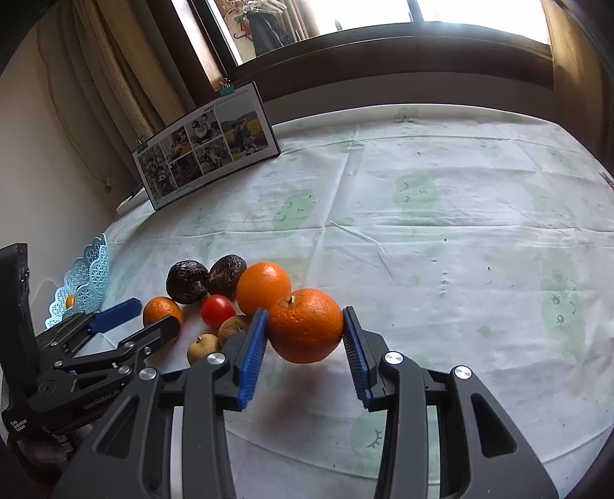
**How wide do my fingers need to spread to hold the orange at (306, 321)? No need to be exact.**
about 4 centimeters

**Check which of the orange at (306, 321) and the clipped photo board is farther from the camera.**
the clipped photo board

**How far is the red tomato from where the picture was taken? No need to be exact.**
about 15 centimeters

